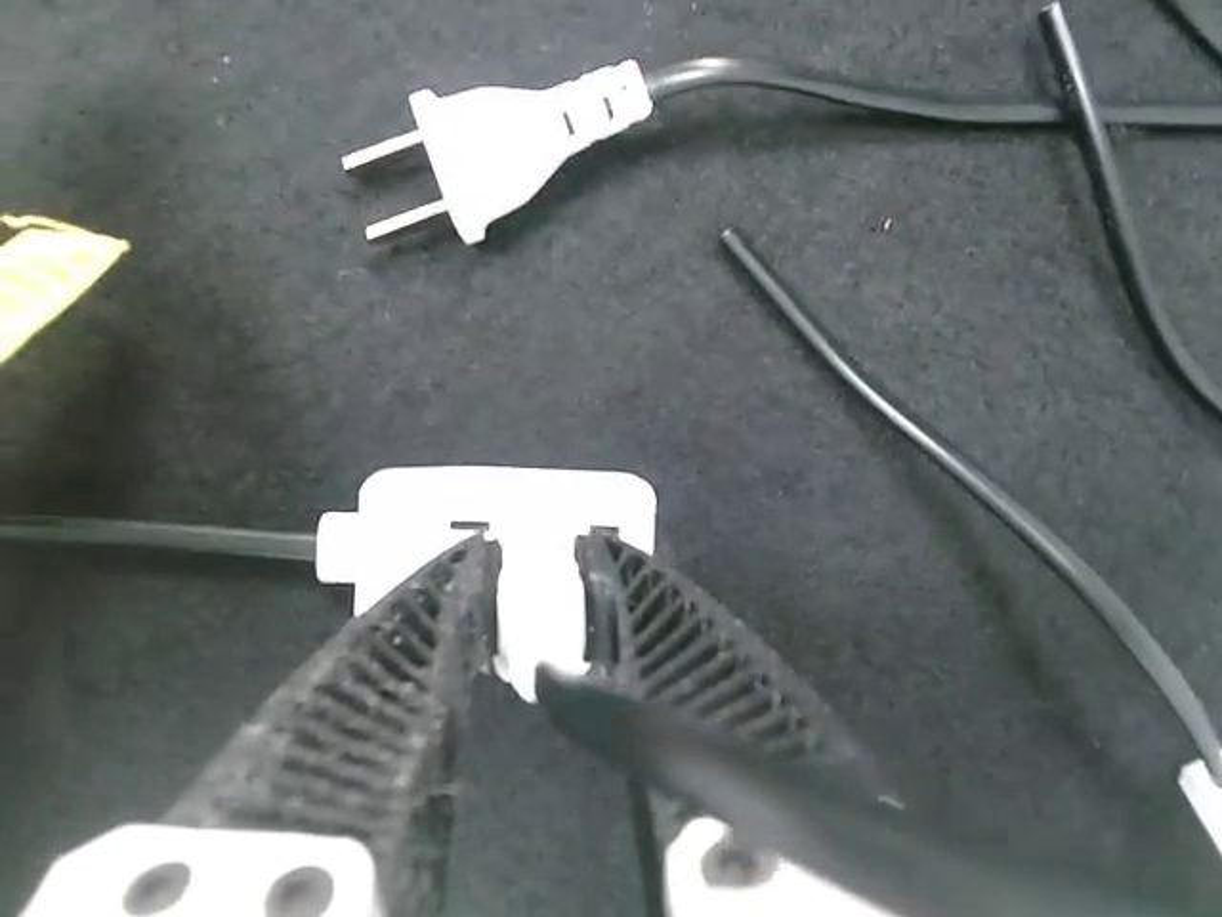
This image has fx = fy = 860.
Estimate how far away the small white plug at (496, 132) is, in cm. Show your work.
True span ≈ 2.1 cm
Opposite edges: (490, 86), (508, 213)
Apparent span = √((508 - 490)² + (213 - 86)²) = 128 px
Depth = focal length · true span / apparent span = 860 · 2.1 / 128 = 14.1 cm
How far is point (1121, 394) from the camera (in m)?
0.17
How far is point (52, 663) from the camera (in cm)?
15.4
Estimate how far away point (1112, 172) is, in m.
0.16
